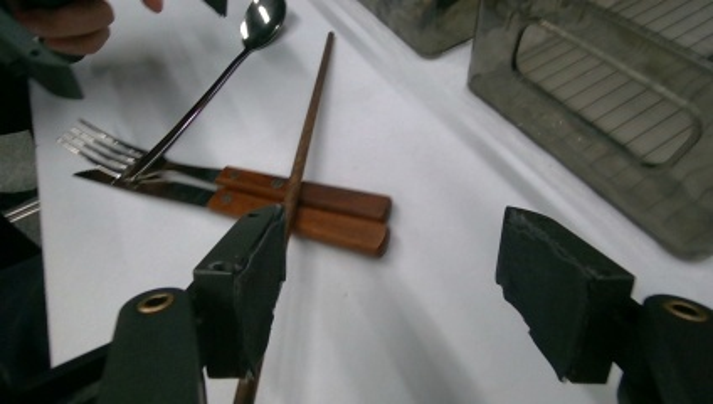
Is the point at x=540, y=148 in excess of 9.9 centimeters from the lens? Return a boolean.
true
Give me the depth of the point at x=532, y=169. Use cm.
19.1
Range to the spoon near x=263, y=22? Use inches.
10.6
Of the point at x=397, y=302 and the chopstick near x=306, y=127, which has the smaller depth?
point at x=397, y=302
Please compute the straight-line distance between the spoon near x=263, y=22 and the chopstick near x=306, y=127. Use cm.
10.9
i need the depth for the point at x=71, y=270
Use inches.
7.6
